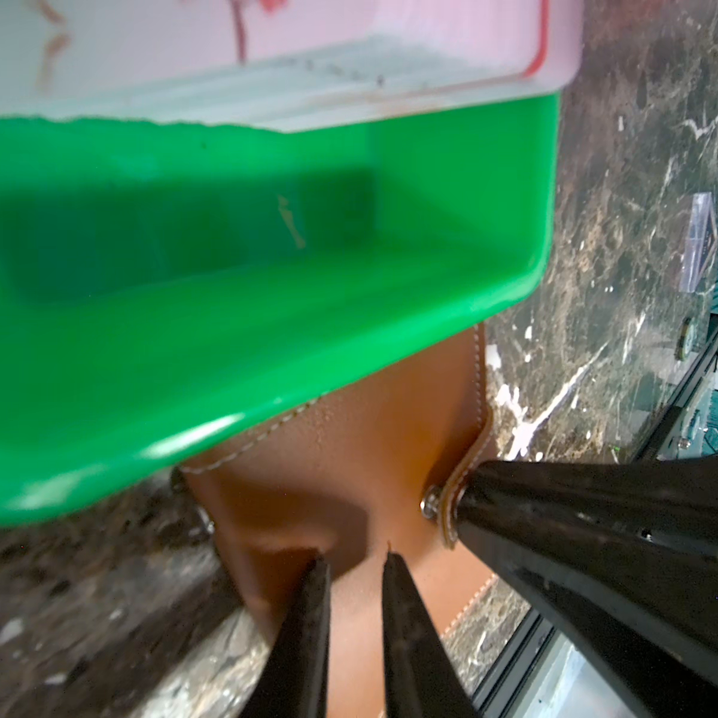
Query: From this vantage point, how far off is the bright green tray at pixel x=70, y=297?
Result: 6 cm
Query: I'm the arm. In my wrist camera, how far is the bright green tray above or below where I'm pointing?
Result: up by 7 cm
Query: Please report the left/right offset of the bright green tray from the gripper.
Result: left by 4 cm
